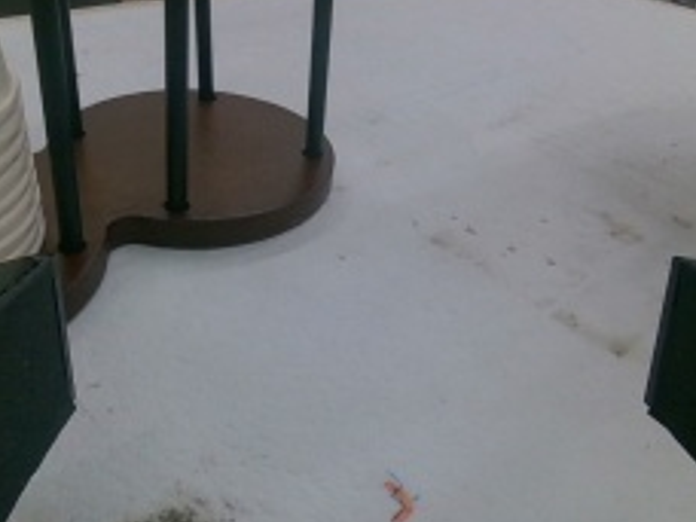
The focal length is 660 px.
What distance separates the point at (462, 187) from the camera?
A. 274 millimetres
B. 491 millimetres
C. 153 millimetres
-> A
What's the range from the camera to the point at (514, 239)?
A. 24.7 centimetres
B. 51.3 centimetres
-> A
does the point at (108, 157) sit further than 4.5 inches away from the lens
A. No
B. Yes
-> B
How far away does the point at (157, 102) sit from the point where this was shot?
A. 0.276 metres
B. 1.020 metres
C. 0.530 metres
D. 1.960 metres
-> A
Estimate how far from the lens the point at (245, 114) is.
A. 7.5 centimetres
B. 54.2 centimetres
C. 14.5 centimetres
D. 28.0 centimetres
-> D
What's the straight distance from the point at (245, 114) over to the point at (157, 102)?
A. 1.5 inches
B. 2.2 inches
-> A
